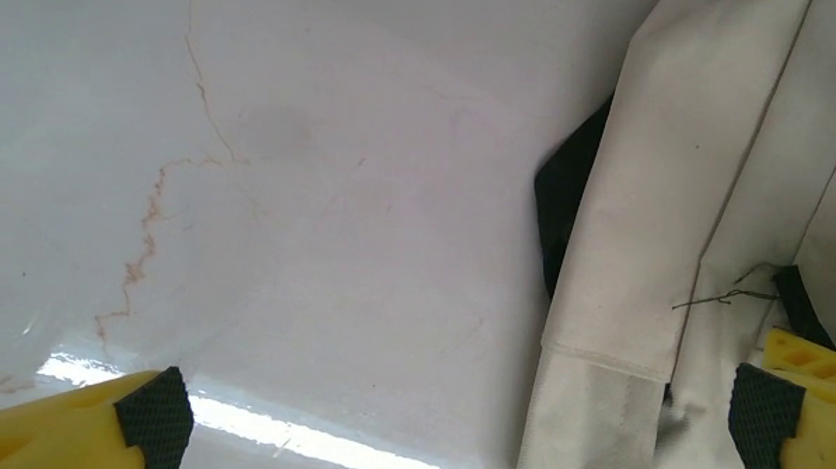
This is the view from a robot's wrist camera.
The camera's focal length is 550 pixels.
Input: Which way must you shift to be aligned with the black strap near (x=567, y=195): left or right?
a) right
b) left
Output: a) right
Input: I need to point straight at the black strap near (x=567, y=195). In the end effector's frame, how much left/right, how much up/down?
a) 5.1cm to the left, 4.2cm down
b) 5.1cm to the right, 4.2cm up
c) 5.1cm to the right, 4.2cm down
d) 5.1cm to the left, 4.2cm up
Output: c) 5.1cm to the right, 4.2cm down
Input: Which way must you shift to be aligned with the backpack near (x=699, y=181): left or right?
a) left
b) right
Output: b) right
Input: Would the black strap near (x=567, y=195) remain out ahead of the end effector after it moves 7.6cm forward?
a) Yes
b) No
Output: a) Yes
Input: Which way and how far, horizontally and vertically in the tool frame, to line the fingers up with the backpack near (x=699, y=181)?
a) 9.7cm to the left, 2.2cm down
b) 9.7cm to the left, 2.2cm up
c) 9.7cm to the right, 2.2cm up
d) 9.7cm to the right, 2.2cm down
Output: d) 9.7cm to the right, 2.2cm down
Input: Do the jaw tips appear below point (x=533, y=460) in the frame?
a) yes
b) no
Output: b) no
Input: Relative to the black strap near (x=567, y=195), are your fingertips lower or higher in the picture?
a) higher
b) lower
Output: b) lower
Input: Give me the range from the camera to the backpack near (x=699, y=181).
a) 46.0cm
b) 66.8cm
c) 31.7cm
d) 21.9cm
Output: d) 21.9cm
